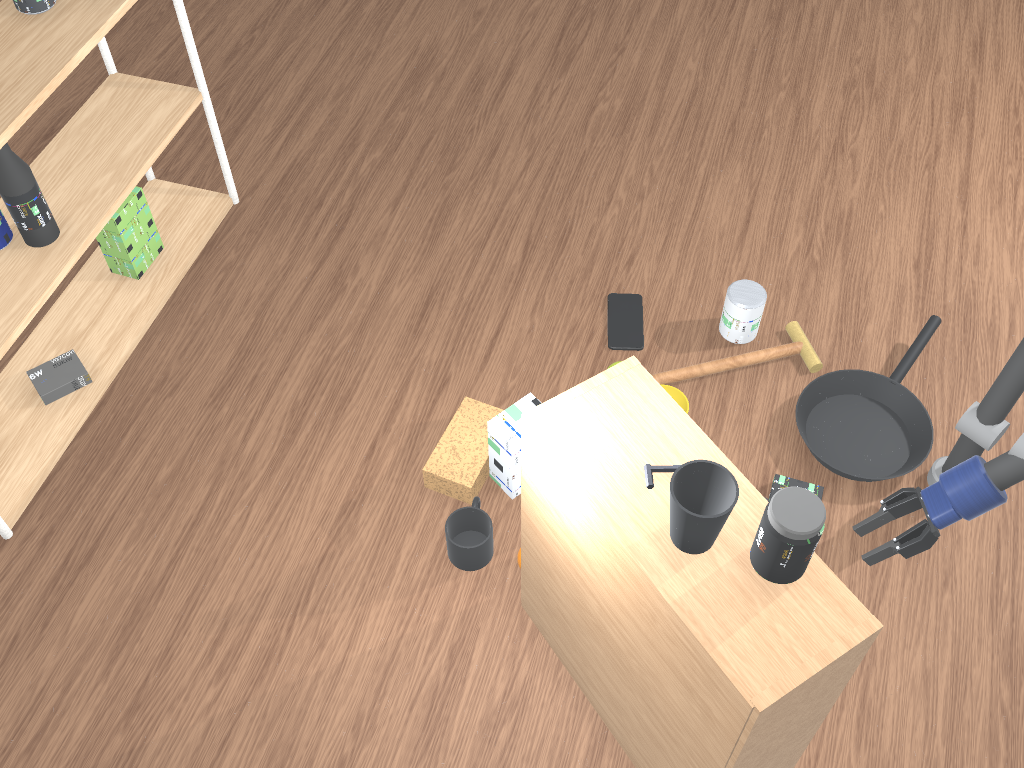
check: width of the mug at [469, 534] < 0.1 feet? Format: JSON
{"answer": false}
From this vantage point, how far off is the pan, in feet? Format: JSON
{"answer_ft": 6}
